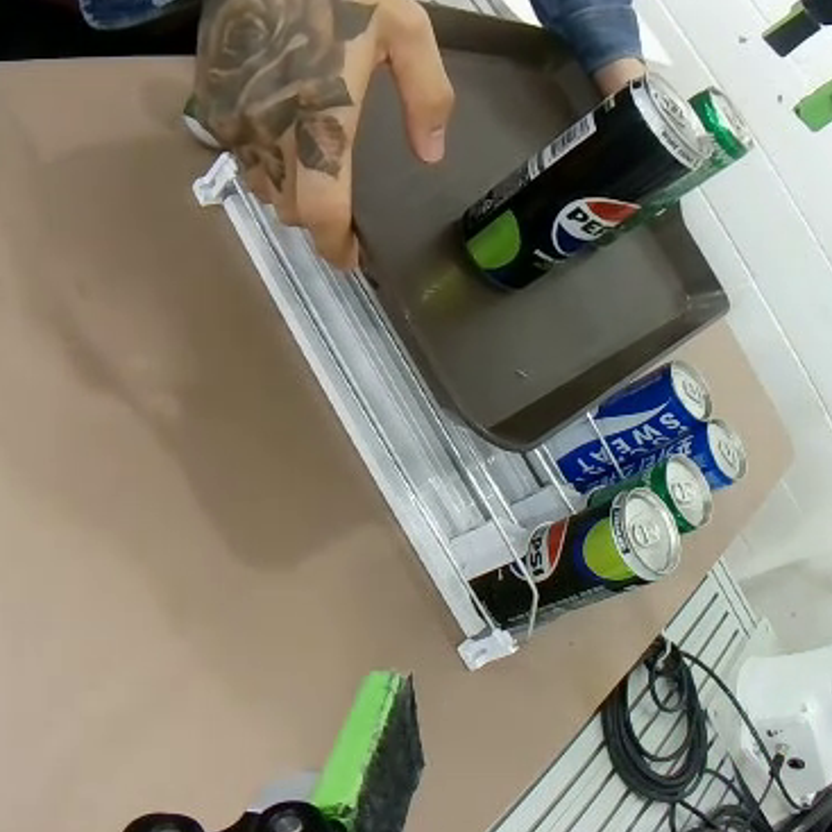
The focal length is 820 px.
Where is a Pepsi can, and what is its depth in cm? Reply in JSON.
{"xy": [567, 200], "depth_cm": 45.1}
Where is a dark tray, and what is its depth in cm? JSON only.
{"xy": [527, 359], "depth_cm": 48.6}
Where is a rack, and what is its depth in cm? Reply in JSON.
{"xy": [465, 499], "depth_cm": 56.9}
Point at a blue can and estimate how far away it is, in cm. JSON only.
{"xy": [663, 409], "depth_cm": 58.0}
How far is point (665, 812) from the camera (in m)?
0.811
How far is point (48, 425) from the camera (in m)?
0.382
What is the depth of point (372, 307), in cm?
58.4
